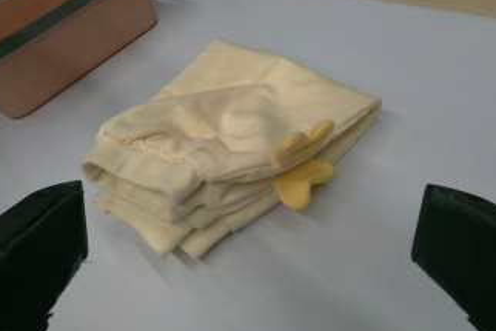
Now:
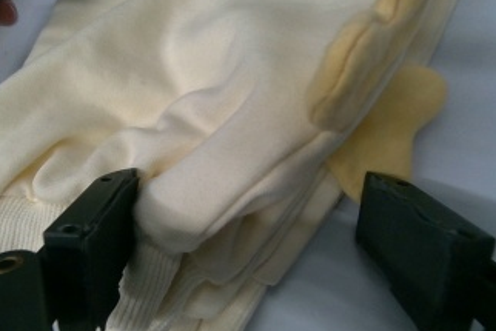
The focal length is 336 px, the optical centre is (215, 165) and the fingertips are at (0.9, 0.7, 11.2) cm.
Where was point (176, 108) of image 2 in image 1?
[220, 138]
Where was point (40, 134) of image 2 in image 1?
[155, 126]
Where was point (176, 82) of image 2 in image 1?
[222, 129]
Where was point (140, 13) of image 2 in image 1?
[217, 98]
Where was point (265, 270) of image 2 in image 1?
[233, 218]
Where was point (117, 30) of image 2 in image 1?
[204, 101]
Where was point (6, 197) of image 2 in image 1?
[131, 143]
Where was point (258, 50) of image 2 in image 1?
[263, 132]
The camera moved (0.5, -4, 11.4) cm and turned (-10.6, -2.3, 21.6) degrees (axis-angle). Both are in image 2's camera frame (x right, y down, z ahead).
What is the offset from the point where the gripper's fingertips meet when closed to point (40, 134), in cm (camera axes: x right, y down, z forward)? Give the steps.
Match in image 1: (155, 126)
Lens distortion: small
With the camera's turn undone = (155, 126) rotated by (10.6, 2.3, -21.6) degrees = (145, 86)
Parallax in x = 145 − 40 = 105 px
Pixels from centre = 145 − 215 = -70 px
Depth = (focal length × move right − pixels from centre × move ahead) ÷ parallax = (336 × 0.5 − (-70) × 11.4) ÷ 105 = (168 − (-798)) ÷ 105 = 966 ÷ 105 = 9.2 cm
Right of the camera = (x − centre x) × depth ÷ focal length = (40 − 215) × 9.2 ÷ 336 = -4.8 cm
Down from the camera = (y − centre y) × depth ÷ focal length = (134 − 165) × 9.2 ÷ 336 = -0.8 cm
From the fingertips = (right, down, depth) − fingertips = (-4.8, -0.8, 9.2) − (0.9, 0.7, 11.2) = (-5.7, -1.5, -2.0) cm
Between the fingers? no
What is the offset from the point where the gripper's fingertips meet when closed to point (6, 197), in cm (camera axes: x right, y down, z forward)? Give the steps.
Match in image 1: (131, 143)
Lens distortion: small
With the camera's turn undone = (131, 143) rotated by (10.6, 2.3, -21.6) degrees = (129, 112)
Parallax in x = 129 − 6 = 123 px
Pixels from centre = 129 − 215 = -86 px
Depth = (focal length × move right − pixels from centre × move ahead) ÷ parallax = (336 × 0.5 − (-86) × 11.4) ÷ 123 = (168 − (-980.4)) ÷ 123 = 1148.4 ÷ 123 = 9.3 cm
Right of the camera = (x − centre x) × depth ÷ focal length = (6 − 215) × 9.3 ÷ 336 = -5.8 cm
Down from the camera = (y − centre y) × depth ÷ focal length = (197 − 165) × 9.3 ÷ 336 = 0.9 cm
From the fingertips = (right, down, depth) − fingertips = (-5.8, 0.9, 9.3) − (0.9, 0.7, 11.2) = (-6.7, 0.2, -1.9) cm
Between the fingers? no
